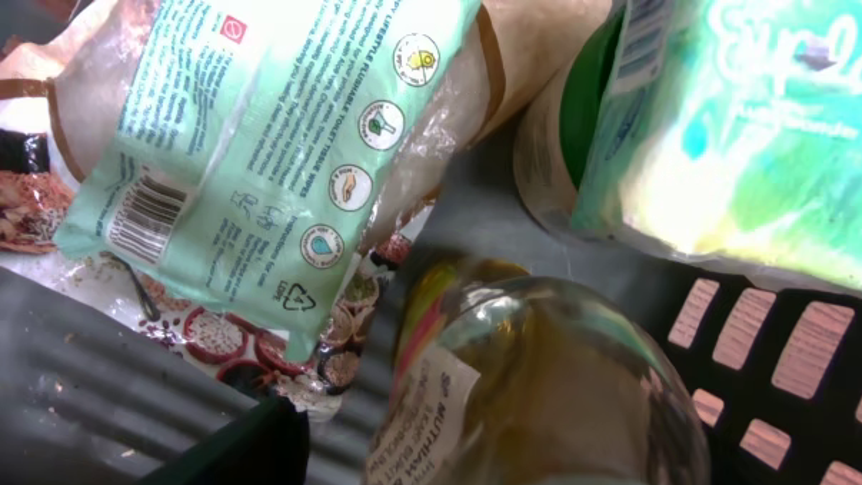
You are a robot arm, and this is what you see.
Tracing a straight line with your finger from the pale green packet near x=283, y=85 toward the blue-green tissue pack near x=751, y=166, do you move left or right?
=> right
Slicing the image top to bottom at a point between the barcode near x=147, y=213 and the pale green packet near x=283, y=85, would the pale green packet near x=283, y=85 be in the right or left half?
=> right
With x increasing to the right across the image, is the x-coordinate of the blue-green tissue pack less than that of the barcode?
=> no
